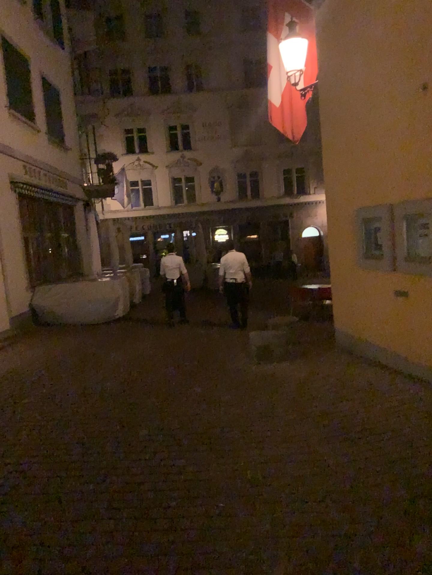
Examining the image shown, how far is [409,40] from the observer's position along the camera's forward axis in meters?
4.36

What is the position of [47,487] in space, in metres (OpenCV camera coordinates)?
(-1.06, 1.31, 3.04)

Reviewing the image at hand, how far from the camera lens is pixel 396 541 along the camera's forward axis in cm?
232

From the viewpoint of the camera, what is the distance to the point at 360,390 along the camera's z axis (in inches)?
177

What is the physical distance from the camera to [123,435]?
3.81m

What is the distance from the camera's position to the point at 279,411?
4219 millimetres

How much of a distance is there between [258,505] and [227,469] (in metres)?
0.49

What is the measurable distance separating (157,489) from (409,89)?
159 inches

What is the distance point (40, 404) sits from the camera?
4.64 m

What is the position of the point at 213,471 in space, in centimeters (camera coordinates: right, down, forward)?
(-1, 125, 314)

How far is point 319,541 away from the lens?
2365 mm

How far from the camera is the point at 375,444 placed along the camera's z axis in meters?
3.38

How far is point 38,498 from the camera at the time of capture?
2.91m

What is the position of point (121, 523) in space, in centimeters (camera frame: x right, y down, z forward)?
(-51, 132, 261)
